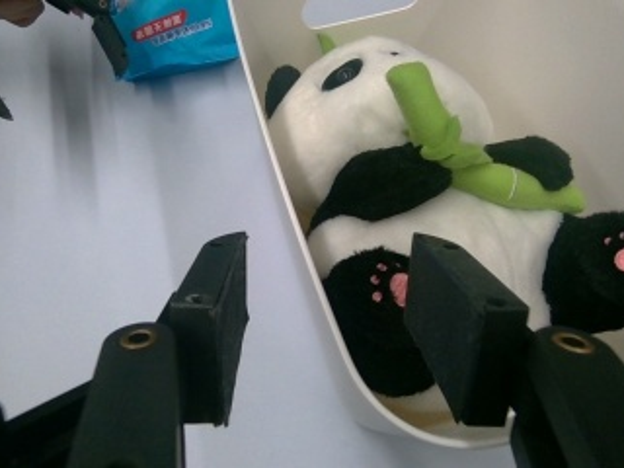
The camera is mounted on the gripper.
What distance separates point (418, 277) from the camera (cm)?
10.2 centimeters or so.
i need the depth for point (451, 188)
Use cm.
I'd estimate 20.0 centimeters.
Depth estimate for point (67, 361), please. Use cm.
Roughly 27.1 centimeters.
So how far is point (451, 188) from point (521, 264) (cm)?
It's about 4.6 centimeters.
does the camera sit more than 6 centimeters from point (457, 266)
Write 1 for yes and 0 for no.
1
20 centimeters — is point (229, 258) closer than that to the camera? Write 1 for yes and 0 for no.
1
